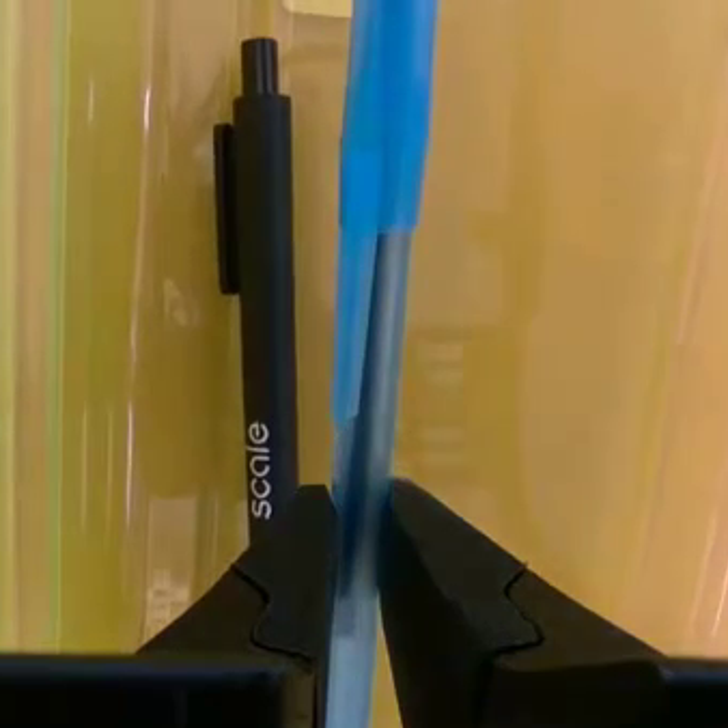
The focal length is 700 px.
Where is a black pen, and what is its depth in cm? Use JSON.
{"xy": [259, 302], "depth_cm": 10.6}
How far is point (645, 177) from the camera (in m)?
0.140
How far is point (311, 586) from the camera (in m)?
0.071
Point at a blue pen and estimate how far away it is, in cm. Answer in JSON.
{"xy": [382, 259], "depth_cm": 9.4}
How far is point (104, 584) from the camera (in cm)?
12.3
